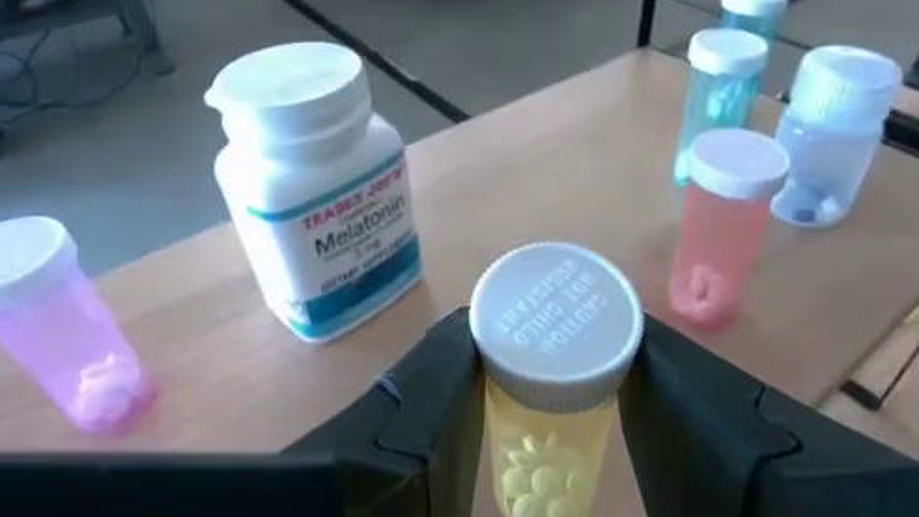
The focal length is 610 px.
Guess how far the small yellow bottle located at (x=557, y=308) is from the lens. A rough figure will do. Roughly 10 cm
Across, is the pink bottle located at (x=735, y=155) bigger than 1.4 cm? Yes
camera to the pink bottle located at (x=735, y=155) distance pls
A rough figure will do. Roughly 16 cm
